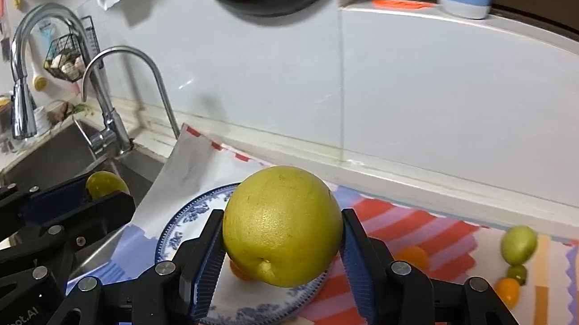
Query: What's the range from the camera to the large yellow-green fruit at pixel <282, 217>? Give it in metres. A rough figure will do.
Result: Approximately 0.09 metres.
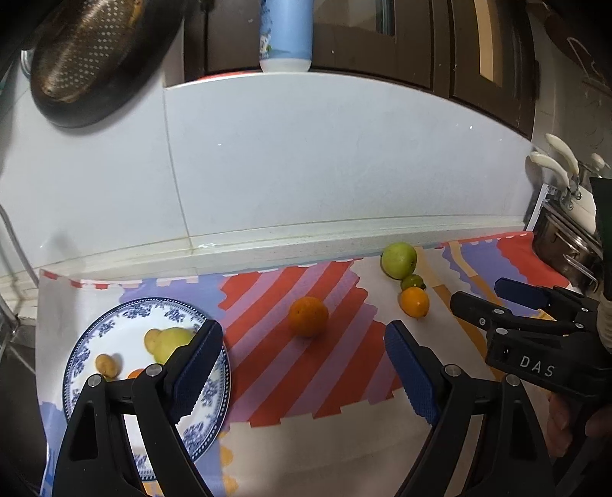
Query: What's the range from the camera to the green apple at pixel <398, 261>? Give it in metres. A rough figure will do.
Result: Approximately 0.28 metres.
